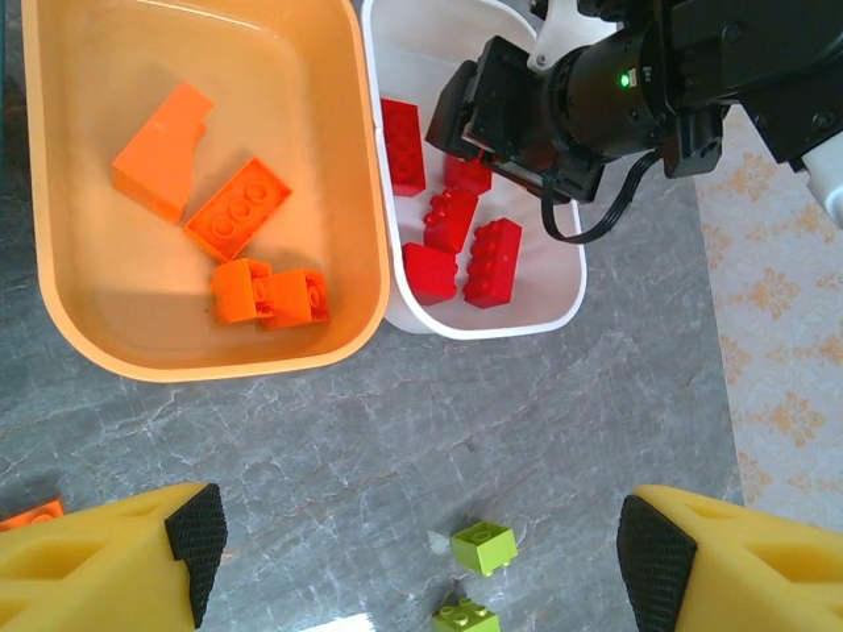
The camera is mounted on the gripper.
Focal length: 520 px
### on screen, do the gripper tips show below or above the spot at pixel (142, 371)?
Below

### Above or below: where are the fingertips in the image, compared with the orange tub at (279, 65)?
Below

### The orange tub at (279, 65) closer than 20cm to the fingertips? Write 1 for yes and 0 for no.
0

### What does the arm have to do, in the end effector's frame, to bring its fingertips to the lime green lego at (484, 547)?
Right: 4cm, down: 21cm, forward: 17cm

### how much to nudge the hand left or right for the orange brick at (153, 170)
Left: 14cm

